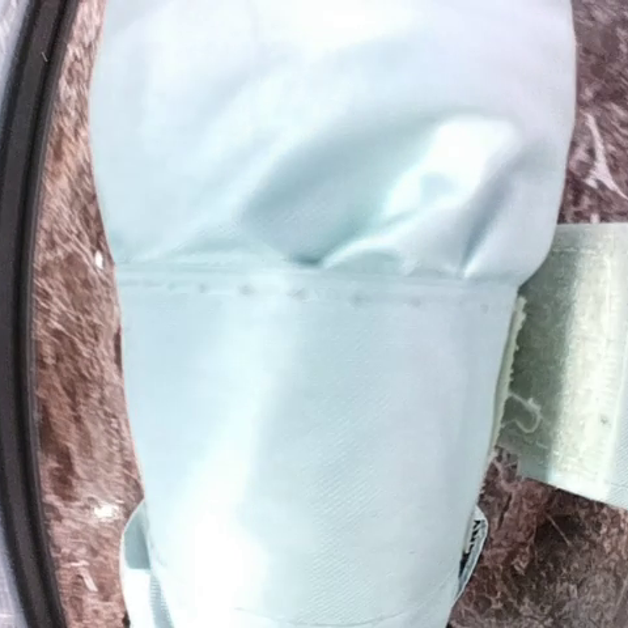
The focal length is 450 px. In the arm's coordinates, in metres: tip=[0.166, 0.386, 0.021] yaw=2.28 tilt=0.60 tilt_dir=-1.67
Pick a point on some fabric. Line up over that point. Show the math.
Fabric: pixel (616, 395)
Where the gripper would land: (318, 525)
Error right in the picture ≈ 0.062 m
Error up in the picture ≈ 0.037 m
Picture right, in the arm's axes = (cos(yaw), sin(yaw)) = (cos(2.28), sin(2.28)) = (-0.651, 0.759)
Picture up, in the arm's axes = (-sin(yaw), cos(yaw)) = (-0.759, -0.651)
Move = error right × picture right + error up × picture up = 0.062 × (-0.651, 0.759) + 0.037 × (-0.759, -0.651) = (-0.068, 0.023) m
New position = tip + move = (0.166, 0.386) + (-0.068, 0.023) = (0.098, 0.409) m
Distance to move = √((-0.068)² + 0.023²) = 0.072 m
Lined up before the move (within 0.02 m)? 0.072 ≥ 0.02, so no
